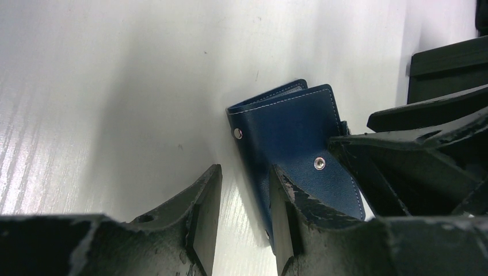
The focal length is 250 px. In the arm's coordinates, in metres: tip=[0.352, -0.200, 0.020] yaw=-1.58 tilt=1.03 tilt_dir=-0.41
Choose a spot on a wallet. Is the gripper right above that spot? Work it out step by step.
Wallet: at (285, 122)
Going straight down, the gripper lands at: (234, 168)
Gap right in the picture: about 0.028 m
Gap up in the picture: about 0.029 m
Picture right, in the arm's axes = (cos(yaw), sin(yaw)) = (cos(-1.58), sin(-1.58)) = (-0.009, -1.000)
Picture up, in the arm's axes = (-sin(yaw), cos(yaw)) = (1.000, -0.009)
Move = gap right * picture right + gap up * picture up = 0.028 * (-0.009, -1.000) + 0.029 * (1.000, -0.009) = (0.029, -0.028) m
Goal = tip + move = (0.352, -0.200) + (0.029, -0.028) = (0.381, -0.228) m
Length of the move = sqrt(0.029^2 + (-0.028)^2) = 0.040 m
Lined up (within 0.02 m)? 0.040 >= 0.02, so no
